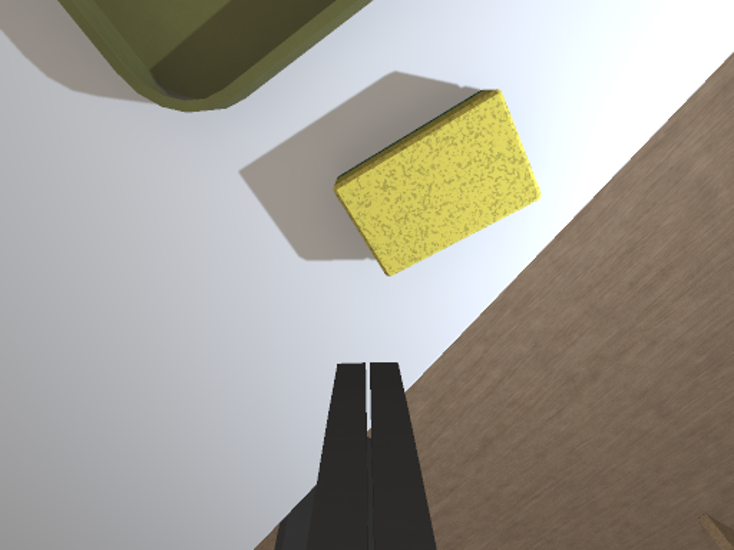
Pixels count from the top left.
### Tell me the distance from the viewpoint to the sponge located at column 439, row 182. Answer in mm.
Roughly 185 mm.

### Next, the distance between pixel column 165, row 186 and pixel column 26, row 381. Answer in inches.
Roughly 7.5 in.

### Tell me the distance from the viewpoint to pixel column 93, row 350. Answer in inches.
Roughly 10.2 in.

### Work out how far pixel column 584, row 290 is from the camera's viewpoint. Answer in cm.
Roughly 128.8 cm.

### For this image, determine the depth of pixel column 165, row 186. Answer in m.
Roughly 0.211 m.

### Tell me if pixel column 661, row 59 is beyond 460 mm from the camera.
No.

